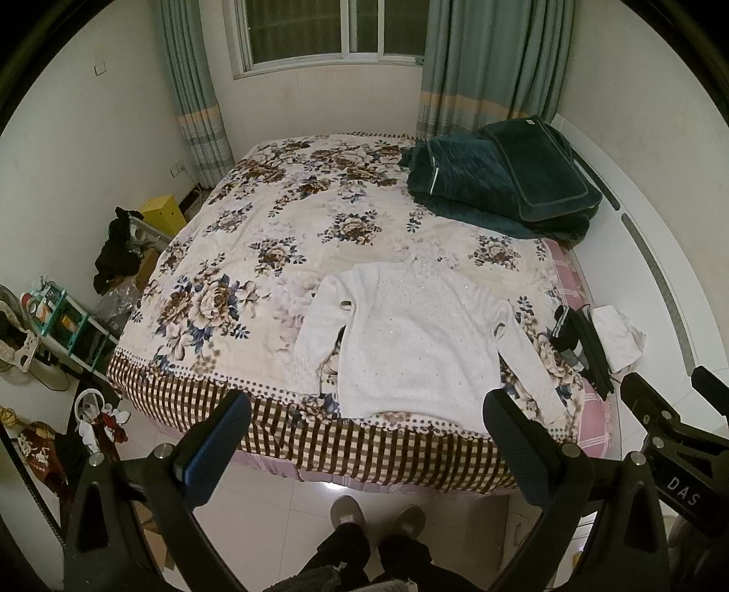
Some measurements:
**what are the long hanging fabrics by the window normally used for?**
Blocking light and giving privacy

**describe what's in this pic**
A bedroom seen from above, with a white sweater laid out on a floral bedspread, dark green folded bedding near the window, clutter on both sides, and black gripper parts and someone's feet at the bottom.

**Which is at a greater distance from the camera, the point at (358, 95) or the point at (358, 417)? Return JSON.**
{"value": "point at (358, 95)"}

**What's the depth of the point at (450, 277) in this frame (cm)? Round it. Return JSON.**
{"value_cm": 92}

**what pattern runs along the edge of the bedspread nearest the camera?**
It has a brown and cream checked pattern.

**How far back from the lens is the white sweater seen at (424, 337) (cm)? Round it. Return JSON.**
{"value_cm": 80}

**By what amount is the point at (325, 105) deeper than the bed seen at (255, 254) (cm)? Round it. Return JSON.**
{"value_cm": 62}

